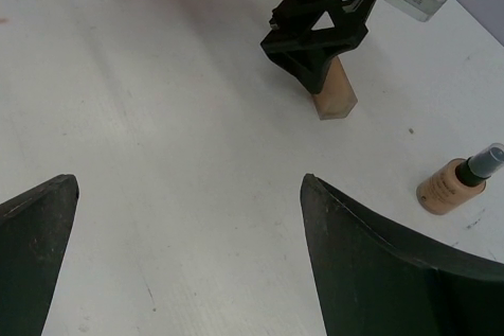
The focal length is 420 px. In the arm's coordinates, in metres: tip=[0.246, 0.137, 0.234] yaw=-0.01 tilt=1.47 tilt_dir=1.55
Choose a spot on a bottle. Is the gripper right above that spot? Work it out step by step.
Bottle: pixel (461, 179)
Where the gripper would land: (157, 310)
Gap right in the image: about 0.259 m
Gap up in the image: about 0.107 m
Image right, in the arm's axes = (cos(yaw), sin(yaw)) = (cos(-0.01), sin(-0.01)) = (1.000, -0.010)
Image up, in the arm's axes = (-sin(yaw), cos(yaw)) = (0.010, 1.000)
Move = gap right * image right + gap up * image up = 0.259 * (1.000, -0.010) + 0.107 * (0.010, 1.000) = (0.260, 0.104) m
New position = tip + move = (0.246, 0.137) + (0.260, 0.104) = (0.506, 0.241) m
Distance to move = sqrt(0.260^2 + 0.104^2) = 0.280 m
Lined up (within 0.02 m)? 0.280 >= 0.02, so no
